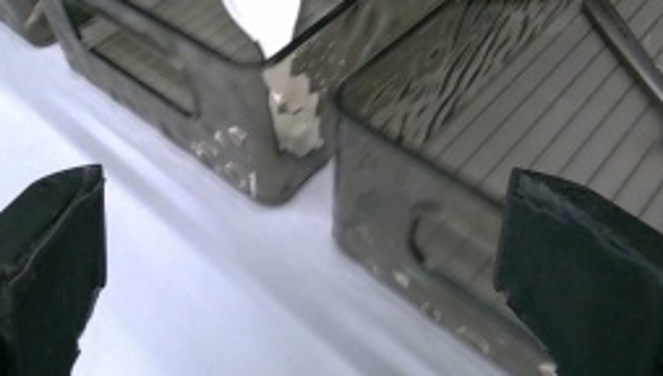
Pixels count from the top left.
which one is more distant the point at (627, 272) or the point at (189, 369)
Looks like the point at (189, 369).
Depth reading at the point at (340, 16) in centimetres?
About 18.6 cm from the camera.
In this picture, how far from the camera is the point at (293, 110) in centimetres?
It's about 19.6 cm away.
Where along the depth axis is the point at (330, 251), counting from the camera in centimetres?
Roughly 21.7 cm.
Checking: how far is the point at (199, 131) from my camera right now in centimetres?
22.1 cm.
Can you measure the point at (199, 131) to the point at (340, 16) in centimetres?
It comes to 7.3 cm.
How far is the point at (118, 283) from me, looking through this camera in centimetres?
Looks like 20.8 cm.
